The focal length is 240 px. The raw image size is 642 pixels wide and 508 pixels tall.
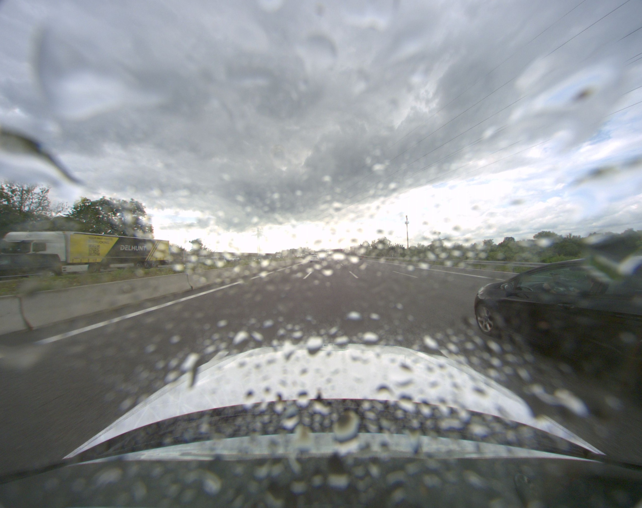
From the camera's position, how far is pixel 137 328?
17.1ft

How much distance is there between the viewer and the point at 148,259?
31.9 m

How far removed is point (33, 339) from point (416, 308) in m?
8.46

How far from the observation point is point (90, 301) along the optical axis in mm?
6637

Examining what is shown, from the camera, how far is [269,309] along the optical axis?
6806 millimetres

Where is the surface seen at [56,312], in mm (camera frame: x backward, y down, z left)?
(-5790, 1413, 6484)

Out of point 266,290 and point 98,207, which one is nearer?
point 266,290

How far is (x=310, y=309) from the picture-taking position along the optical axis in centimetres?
675

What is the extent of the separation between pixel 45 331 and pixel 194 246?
71140 millimetres

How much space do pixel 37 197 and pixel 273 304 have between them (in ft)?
157

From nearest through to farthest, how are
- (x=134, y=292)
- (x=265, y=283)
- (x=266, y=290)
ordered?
(x=134, y=292) < (x=266, y=290) < (x=265, y=283)

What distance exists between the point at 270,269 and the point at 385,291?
18.2m

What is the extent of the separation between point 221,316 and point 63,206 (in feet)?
143

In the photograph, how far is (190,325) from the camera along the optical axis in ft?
18.1

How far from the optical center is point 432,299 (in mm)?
7885

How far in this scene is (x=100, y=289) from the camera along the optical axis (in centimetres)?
699

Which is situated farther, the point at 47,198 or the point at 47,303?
the point at 47,198

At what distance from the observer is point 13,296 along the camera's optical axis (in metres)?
5.05

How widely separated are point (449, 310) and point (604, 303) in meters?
3.81

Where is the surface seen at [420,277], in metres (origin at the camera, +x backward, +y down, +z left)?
(-15.26, 1.56, -6.05)

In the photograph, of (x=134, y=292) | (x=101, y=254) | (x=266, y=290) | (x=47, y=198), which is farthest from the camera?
(x=47, y=198)

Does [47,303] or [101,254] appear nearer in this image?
[47,303]

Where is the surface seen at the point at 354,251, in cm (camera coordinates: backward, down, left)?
(-6495, -20, -780)
